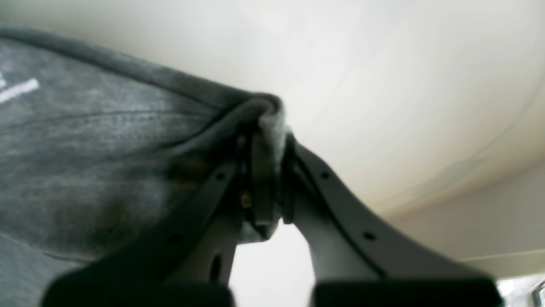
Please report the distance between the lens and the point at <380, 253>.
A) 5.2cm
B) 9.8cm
A
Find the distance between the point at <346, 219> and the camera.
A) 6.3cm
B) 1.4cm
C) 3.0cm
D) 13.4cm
A
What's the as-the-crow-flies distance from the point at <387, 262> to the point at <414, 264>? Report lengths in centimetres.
0.6cm
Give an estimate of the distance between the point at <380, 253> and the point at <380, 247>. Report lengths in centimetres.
0.2cm
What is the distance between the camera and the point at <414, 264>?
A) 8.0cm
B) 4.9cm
B
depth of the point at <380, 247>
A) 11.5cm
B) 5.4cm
B
